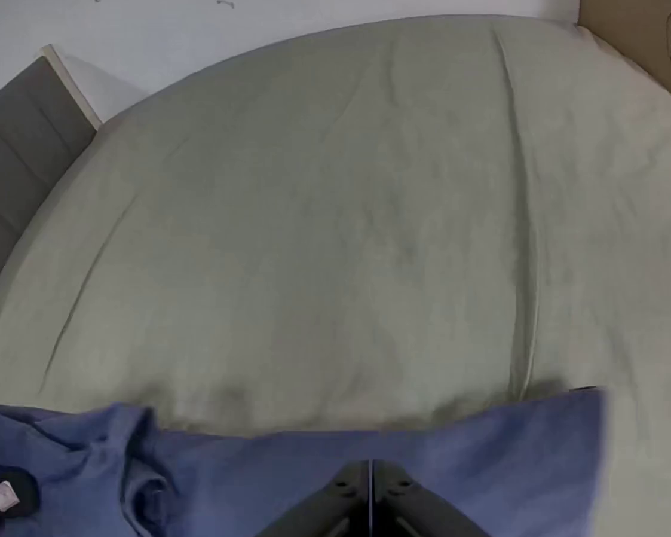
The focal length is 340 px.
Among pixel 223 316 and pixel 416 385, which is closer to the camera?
pixel 416 385

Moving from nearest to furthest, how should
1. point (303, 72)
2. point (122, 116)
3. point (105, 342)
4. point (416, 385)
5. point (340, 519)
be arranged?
point (340, 519) < point (416, 385) < point (105, 342) < point (303, 72) < point (122, 116)

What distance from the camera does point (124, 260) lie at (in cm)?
35.9

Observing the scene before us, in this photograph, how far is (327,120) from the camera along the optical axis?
1.357 ft

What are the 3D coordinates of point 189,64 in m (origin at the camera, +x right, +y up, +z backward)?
(-0.439, 0.619, -0.858)

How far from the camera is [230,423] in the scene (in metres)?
0.21

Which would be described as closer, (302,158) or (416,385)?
(416,385)

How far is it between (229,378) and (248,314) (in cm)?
5.2

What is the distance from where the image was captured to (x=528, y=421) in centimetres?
14.6

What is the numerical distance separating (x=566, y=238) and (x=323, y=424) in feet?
0.74

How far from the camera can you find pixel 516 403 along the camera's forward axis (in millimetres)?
158

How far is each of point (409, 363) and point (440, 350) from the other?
0.02 metres

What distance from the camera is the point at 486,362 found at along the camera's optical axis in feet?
0.61

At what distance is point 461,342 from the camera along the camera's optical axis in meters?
0.20

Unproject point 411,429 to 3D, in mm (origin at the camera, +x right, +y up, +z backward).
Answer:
(43, -92, -176)

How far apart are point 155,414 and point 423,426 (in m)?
0.20

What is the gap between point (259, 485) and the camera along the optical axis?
6.62 inches

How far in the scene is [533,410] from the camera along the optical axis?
149 millimetres

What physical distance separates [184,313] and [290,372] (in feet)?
0.40

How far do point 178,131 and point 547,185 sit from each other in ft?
1.91

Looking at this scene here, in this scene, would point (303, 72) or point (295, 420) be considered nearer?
point (295, 420)

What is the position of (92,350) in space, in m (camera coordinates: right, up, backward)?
(-0.254, -0.072, -0.290)

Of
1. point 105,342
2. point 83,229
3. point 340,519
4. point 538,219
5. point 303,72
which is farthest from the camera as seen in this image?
point 303,72
